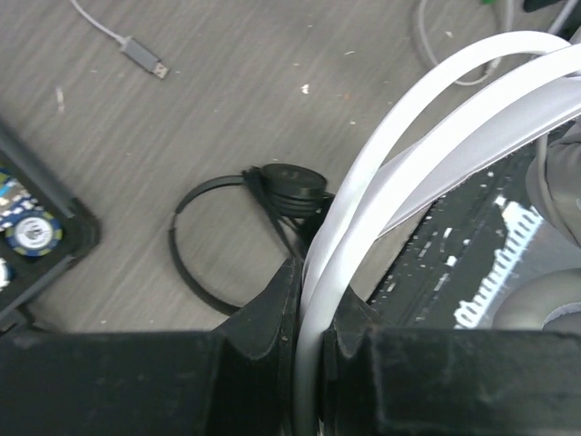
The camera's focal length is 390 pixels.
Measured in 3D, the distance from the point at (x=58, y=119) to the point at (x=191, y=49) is 14.5 cm.
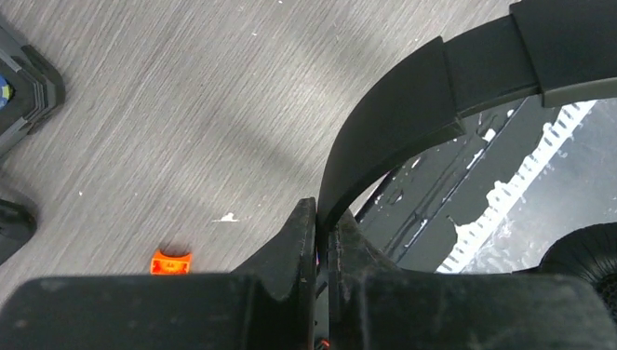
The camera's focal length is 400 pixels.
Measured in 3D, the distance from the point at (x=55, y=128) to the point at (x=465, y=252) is 40.3 cm.
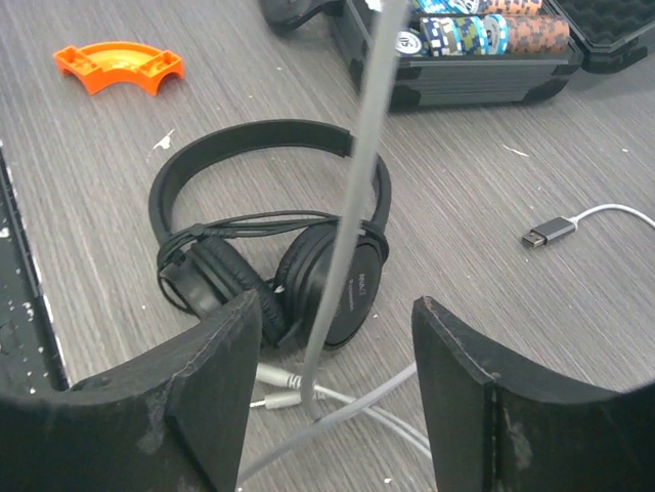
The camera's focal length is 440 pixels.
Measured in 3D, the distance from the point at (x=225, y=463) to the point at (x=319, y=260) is 13.2 cm.
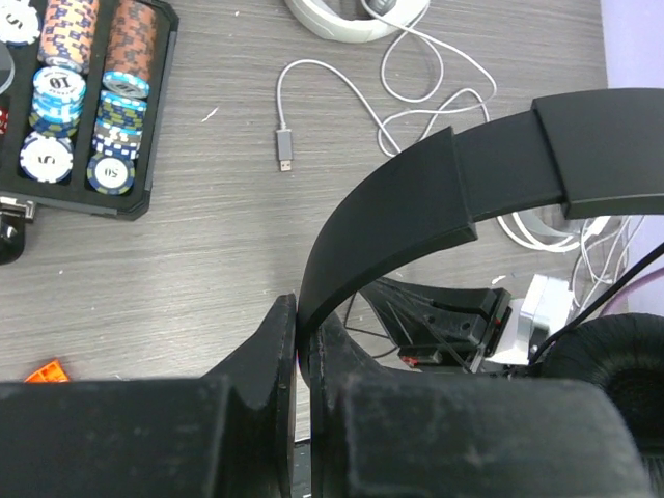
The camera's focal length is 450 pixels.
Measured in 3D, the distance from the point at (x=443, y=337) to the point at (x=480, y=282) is 28.9 cm.
